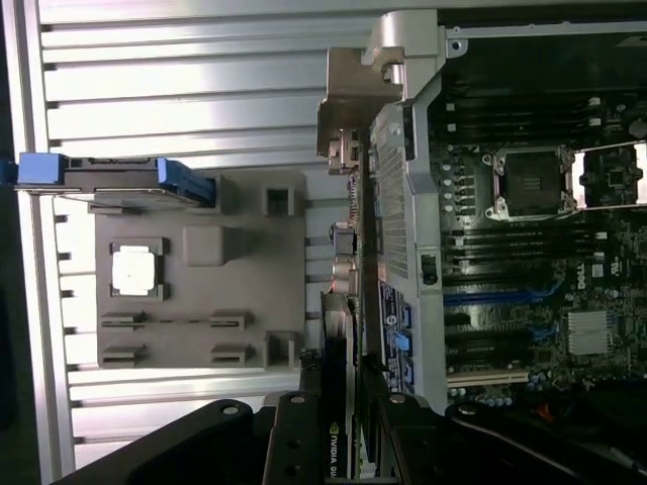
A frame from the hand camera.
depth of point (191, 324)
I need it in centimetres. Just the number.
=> 40.1
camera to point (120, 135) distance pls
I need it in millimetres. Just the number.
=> 421
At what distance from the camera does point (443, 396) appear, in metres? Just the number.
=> 0.261
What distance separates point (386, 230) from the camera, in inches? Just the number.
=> 13.9
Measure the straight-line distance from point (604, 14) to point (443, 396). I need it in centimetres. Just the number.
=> 27.3
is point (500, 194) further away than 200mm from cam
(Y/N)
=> Y
